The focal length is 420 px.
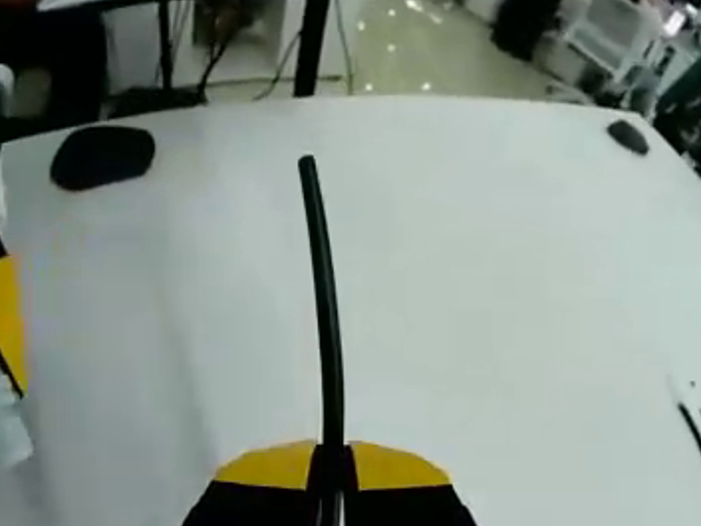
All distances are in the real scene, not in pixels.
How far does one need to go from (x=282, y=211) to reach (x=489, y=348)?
0.647 feet

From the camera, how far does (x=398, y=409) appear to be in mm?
259

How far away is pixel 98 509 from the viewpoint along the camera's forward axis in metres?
0.173

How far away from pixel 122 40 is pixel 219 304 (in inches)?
57.58

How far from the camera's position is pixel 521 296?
344 millimetres

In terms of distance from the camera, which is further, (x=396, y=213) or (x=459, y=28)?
(x=459, y=28)

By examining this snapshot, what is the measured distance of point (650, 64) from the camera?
215.6 cm

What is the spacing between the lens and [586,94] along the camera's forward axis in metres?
2.680

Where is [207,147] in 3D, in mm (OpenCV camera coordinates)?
(-134, -108, 368)

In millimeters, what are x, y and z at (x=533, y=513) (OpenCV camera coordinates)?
(126, 170, 228)

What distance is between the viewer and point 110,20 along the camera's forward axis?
112.4 cm

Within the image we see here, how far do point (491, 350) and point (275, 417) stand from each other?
6.59 inches

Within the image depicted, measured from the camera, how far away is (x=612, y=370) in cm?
31.7

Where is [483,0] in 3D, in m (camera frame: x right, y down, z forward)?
(1.314, -2.444, 3.275)

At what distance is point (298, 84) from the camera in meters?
0.593

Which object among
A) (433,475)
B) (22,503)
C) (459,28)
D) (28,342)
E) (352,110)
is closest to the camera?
(433,475)

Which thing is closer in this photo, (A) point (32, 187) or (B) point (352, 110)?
(A) point (32, 187)

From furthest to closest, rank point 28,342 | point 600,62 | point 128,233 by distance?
1. point 600,62
2. point 128,233
3. point 28,342

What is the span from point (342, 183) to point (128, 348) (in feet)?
0.763

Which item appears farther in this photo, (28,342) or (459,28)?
(459,28)

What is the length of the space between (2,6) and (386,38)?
97.21 inches

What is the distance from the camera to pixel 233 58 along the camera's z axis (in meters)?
1.909

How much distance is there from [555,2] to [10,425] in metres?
3.660
